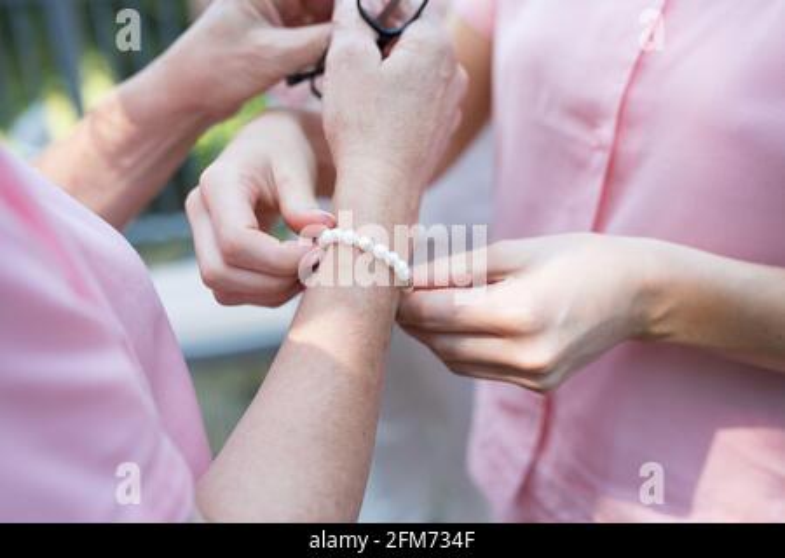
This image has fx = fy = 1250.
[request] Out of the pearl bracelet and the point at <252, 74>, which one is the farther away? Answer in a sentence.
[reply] The point at <252, 74>, it's more distant.
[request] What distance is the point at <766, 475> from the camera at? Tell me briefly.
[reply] Around 87.8 centimeters.
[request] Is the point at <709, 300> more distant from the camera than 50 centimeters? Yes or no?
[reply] Yes.
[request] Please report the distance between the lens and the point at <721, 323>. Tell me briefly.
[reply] Somewhere near 82.3 centimeters.
